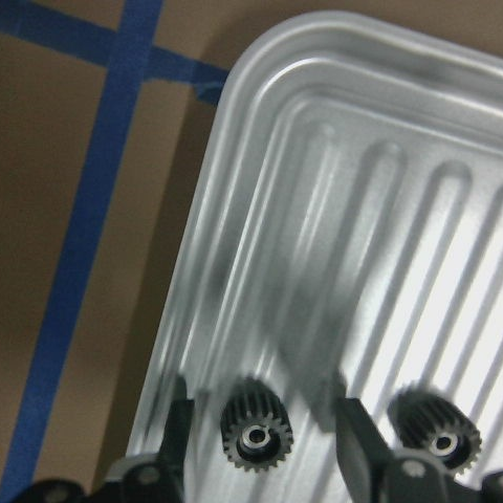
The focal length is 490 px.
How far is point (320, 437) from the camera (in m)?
0.158
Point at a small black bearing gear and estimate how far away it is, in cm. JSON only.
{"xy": [256, 430], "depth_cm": 14.9}
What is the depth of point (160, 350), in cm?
14.2
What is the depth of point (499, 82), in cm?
12.8
